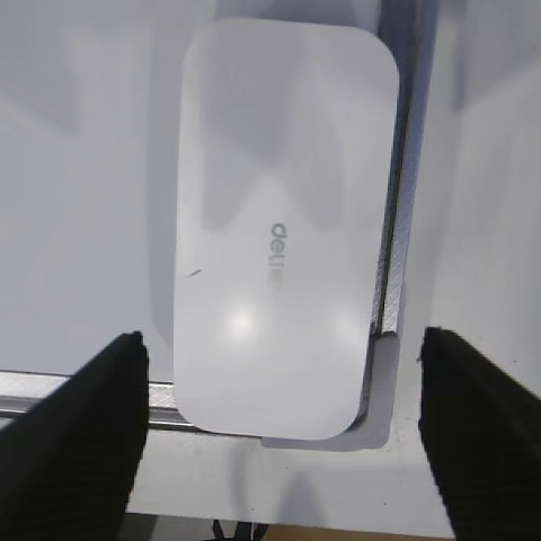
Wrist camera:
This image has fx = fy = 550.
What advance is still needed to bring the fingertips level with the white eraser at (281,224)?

About 4.9 centimeters.

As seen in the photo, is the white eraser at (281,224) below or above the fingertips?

Above.

